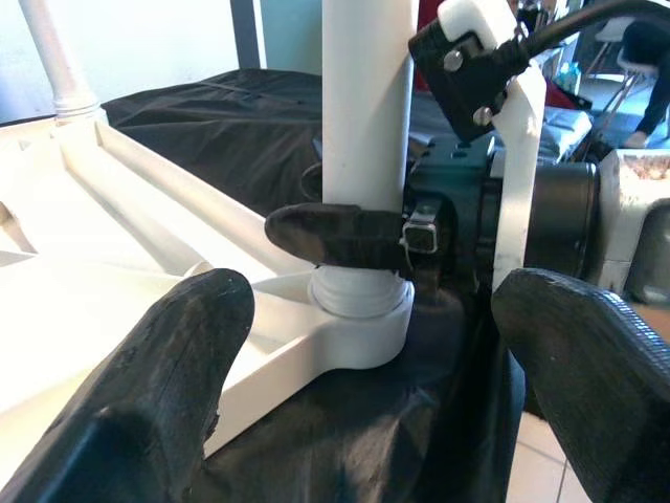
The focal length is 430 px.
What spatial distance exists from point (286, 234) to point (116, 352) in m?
0.123

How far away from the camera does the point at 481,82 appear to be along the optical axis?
0.137 metres

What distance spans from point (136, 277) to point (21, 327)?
5.7cm

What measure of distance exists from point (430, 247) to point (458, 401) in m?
0.093

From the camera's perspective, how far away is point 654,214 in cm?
13.6

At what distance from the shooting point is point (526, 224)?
0.146 meters

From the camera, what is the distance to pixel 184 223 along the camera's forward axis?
1.008 ft

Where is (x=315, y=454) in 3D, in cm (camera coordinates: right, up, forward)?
(-1.1, -8.5, 17.7)

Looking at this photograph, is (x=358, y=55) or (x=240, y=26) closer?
(x=358, y=55)

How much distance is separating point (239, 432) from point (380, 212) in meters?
0.113

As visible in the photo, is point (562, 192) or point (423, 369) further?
point (423, 369)

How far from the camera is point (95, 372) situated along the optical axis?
2.41 inches

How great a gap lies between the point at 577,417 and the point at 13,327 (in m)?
0.244

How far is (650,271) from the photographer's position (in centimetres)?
14.2

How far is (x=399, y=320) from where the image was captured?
0.208 m

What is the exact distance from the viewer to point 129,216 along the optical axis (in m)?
0.316

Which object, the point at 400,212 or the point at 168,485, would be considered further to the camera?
the point at 400,212

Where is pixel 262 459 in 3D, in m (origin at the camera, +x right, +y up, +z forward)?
(-0.033, -0.087, 0.176)

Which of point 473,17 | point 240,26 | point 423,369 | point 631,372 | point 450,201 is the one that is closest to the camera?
point 631,372

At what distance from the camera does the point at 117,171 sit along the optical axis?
36.0 cm

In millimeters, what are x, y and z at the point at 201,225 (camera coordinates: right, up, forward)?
(-102, 19, 310)

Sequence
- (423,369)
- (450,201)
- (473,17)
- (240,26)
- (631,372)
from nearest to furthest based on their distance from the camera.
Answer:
1. (631,372)
2. (473,17)
3. (450,201)
4. (423,369)
5. (240,26)

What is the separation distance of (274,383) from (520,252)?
0.117 meters
